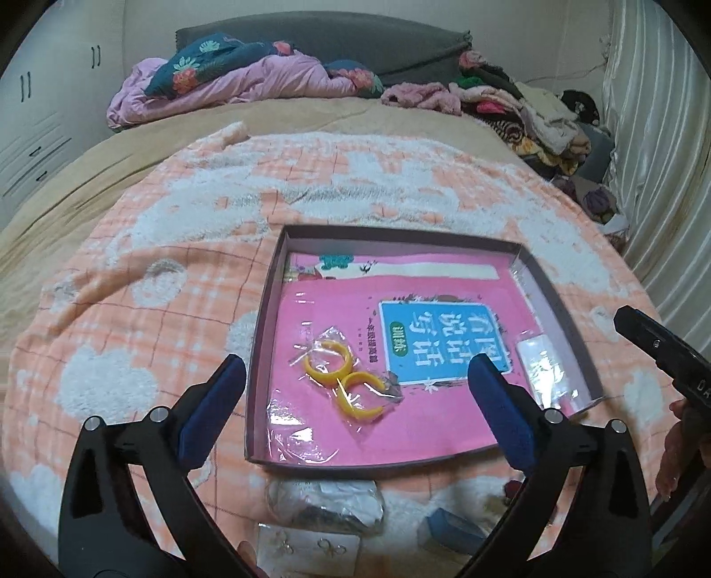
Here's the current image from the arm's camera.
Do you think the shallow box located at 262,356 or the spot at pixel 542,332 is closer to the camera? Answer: shallow box located at 262,356
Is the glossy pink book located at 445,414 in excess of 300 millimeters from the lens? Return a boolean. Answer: False
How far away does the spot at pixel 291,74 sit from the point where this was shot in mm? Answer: 1006
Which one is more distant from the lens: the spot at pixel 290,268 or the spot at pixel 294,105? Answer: spot at pixel 294,105
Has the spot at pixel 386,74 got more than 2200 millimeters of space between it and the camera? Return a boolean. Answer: False
